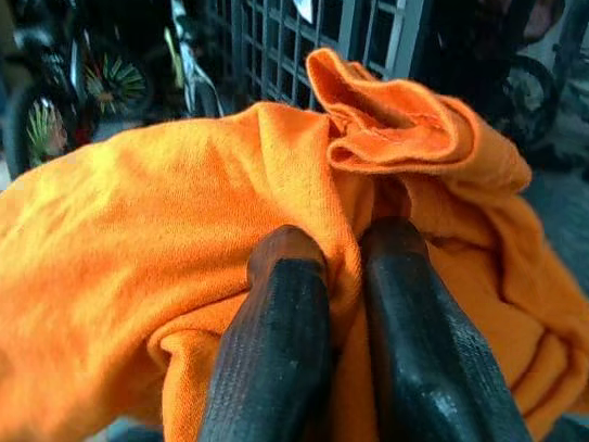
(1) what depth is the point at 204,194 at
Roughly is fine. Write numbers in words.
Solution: Four inches.
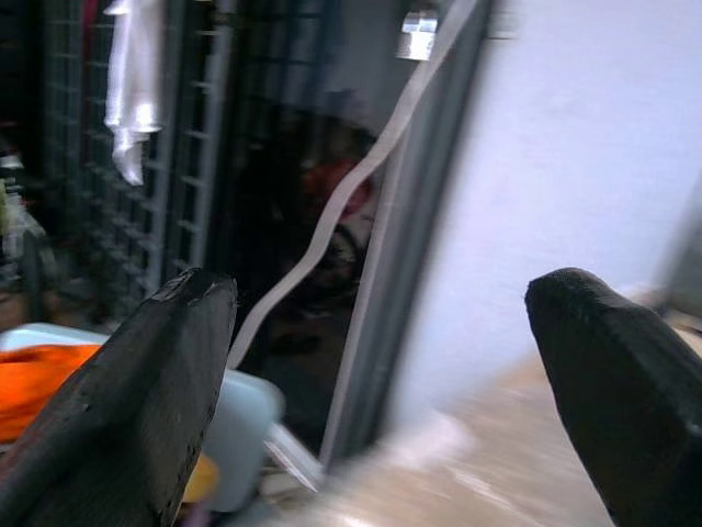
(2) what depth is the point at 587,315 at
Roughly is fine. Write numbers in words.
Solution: Three inches.
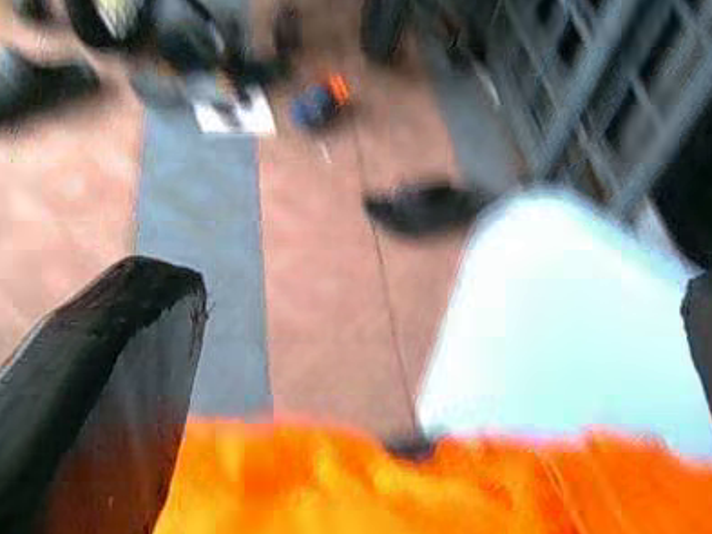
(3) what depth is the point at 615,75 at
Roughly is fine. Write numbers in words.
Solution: Forty-two inches.
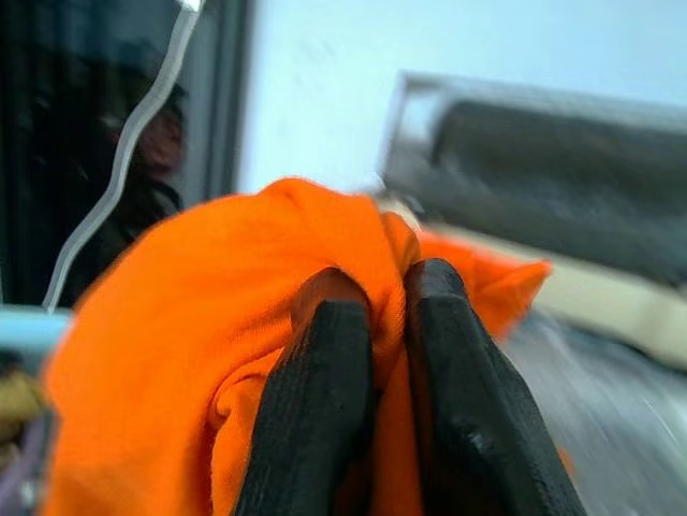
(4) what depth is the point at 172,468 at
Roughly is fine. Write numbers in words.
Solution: Three inches.
